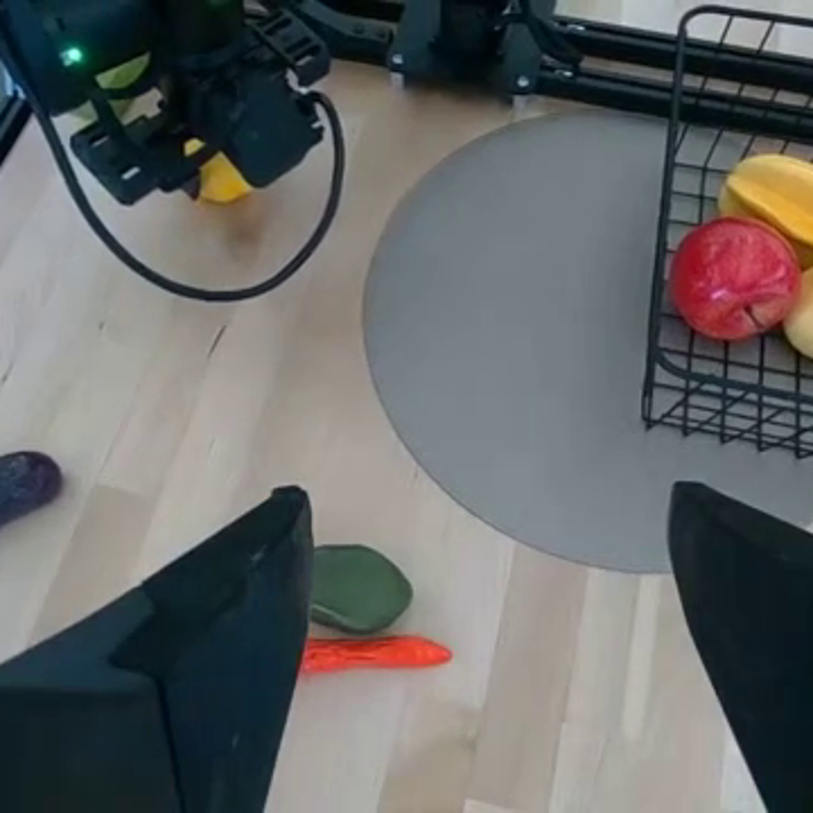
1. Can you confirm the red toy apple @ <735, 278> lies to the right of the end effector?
yes
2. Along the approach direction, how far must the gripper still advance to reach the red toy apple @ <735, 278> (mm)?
379
